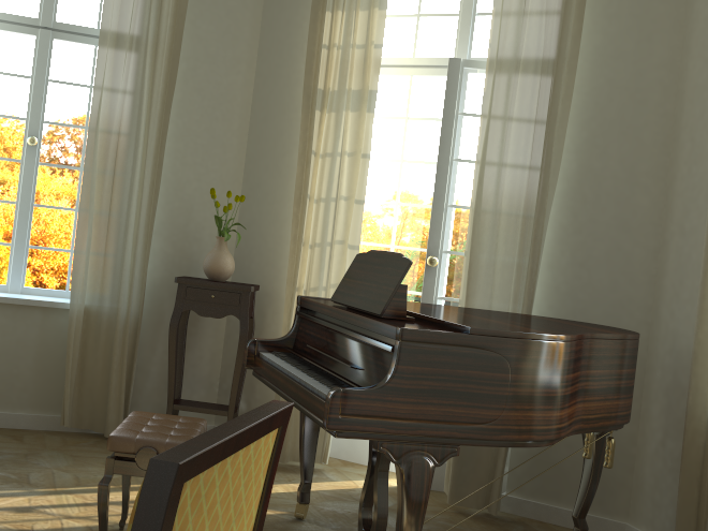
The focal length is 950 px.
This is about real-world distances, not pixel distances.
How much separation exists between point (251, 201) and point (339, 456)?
1.85 meters

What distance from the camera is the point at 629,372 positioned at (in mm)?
4571

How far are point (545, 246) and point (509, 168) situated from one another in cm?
50

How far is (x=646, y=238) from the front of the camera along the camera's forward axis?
540 cm

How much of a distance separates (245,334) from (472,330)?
2682 mm

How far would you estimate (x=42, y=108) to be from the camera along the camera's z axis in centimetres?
643

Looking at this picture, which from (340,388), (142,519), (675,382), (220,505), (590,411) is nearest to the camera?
(142,519)

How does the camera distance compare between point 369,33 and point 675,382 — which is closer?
point 675,382

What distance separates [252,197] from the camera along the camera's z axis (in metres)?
6.56

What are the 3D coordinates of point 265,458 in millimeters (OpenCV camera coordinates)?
(-180, 391, 1934)

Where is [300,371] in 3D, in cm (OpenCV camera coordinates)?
(-24, 48, 434)

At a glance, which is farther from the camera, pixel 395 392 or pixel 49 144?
pixel 49 144

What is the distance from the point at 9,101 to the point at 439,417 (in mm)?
4190

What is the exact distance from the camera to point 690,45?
5.28 meters

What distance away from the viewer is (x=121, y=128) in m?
6.15

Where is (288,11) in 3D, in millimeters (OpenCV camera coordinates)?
(-455, -1753, 6494)

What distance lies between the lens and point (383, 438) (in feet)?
11.9

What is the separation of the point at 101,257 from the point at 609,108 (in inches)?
131

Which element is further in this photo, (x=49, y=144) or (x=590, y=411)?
(x=49, y=144)

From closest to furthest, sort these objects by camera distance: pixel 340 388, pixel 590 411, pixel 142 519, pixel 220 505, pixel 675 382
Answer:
1. pixel 142 519
2. pixel 220 505
3. pixel 340 388
4. pixel 590 411
5. pixel 675 382

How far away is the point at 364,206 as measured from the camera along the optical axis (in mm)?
5980

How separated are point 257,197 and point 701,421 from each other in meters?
3.23

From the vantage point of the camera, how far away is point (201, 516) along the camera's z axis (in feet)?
5.21
